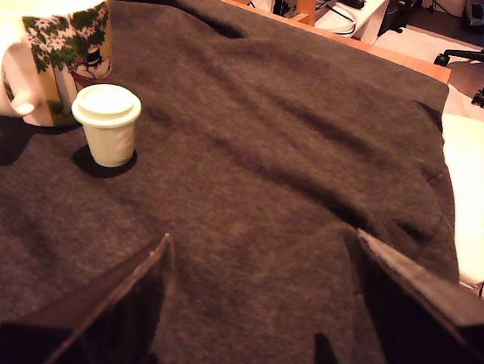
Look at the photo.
In an unaltered print of this photo, which half, right or left, should you tell a friend to check for the cup?
=> Left
Would a gripper starting at the right edge of the image have more or less risk of hitting the mug than one at the left edge?
=> Less
